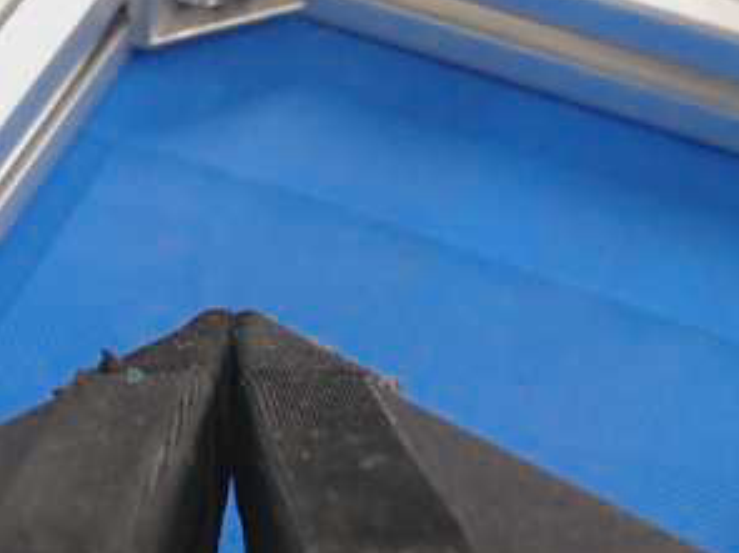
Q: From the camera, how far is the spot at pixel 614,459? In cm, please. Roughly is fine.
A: About 28 cm
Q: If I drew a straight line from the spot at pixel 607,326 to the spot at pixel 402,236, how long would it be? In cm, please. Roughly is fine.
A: About 4 cm
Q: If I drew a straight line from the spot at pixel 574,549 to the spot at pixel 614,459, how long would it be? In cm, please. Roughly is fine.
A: About 20 cm
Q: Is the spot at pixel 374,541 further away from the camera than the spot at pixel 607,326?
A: Nope
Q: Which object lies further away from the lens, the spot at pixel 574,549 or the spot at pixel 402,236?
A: The spot at pixel 402,236
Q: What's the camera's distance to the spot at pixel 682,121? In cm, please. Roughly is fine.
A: About 33 cm
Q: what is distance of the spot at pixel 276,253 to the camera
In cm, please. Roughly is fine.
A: About 30 cm
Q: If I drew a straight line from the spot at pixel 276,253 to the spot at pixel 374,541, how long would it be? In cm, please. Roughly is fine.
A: About 22 cm
